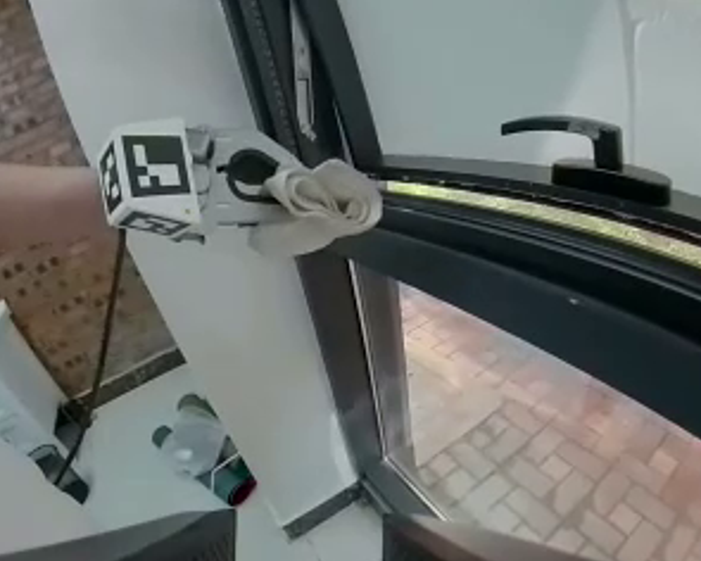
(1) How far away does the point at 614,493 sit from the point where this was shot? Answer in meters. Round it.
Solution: 0.89 m.
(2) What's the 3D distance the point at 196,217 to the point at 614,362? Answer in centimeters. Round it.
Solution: 33 cm.
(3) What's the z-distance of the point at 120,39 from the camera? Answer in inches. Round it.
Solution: 16 in.
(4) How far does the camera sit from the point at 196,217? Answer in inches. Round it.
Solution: 11 in.
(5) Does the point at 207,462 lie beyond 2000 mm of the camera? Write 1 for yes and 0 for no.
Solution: 0
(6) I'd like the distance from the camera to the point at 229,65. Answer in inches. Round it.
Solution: 20 in.
